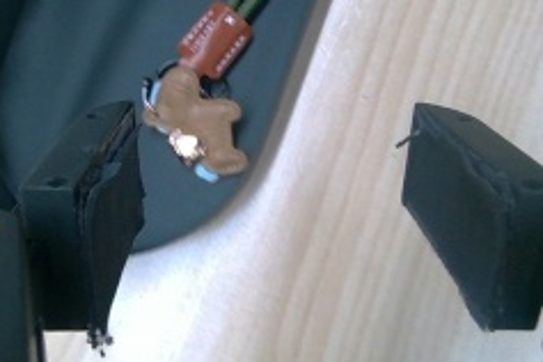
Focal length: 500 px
Could you tell me the width of the orange-brown tag (cm)? Roughly is fine. Use a full sentence. From the image, the width of the orange-brown tag is estimated at 3 cm.
Based on this photo, what's the distance between the orange-brown tag at pixel x=216, y=37 and the tan bear-shaped charm at pixel x=191, y=117 (cm)? Roughly is fine. Use a full sentence. The orange-brown tag at pixel x=216, y=37 and the tan bear-shaped charm at pixel x=191, y=117 sit about 4 cm from each other.
What's the distance to the tan bear-shaped charm from the camera position (cm)? Roughly is fine. Use a full sentence. The z-distance from the camera to the tan bear-shaped charm is 24 cm.
